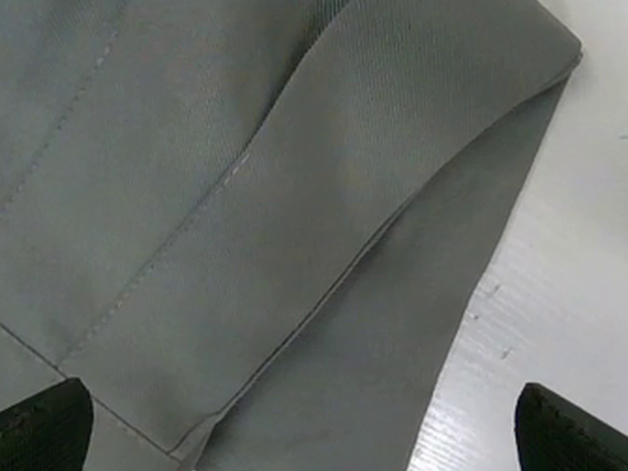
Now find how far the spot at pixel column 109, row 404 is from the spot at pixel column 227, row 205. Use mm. 77
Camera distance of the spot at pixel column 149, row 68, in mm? 212
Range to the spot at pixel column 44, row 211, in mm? 225
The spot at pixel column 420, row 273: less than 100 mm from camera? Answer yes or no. no
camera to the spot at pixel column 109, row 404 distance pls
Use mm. 237
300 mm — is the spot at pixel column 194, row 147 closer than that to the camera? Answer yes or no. yes
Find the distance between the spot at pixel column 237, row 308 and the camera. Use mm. 232
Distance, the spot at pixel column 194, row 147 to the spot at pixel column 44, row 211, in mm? 50
